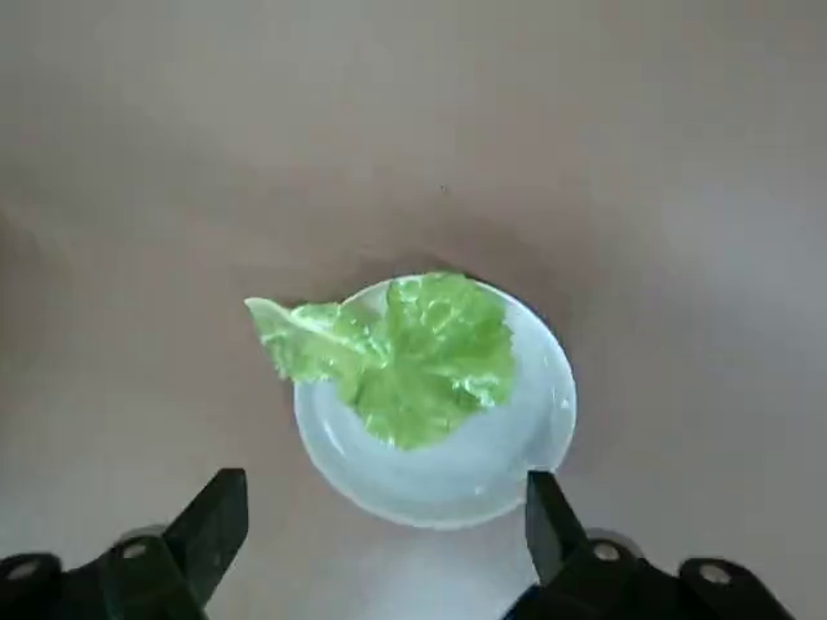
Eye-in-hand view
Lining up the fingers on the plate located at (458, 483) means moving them 1.4in right and 3.6in down.
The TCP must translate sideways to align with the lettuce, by 0.3in right.
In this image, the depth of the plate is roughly 13.9in.
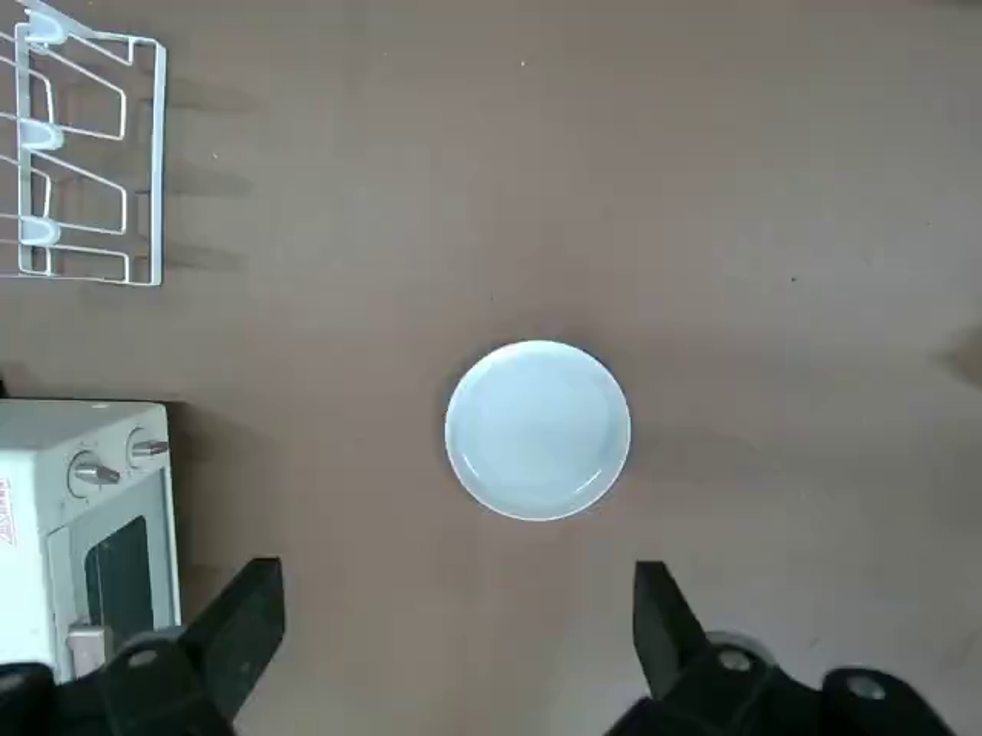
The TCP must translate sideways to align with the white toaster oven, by 12.5in left.
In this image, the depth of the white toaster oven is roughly 18.3in.
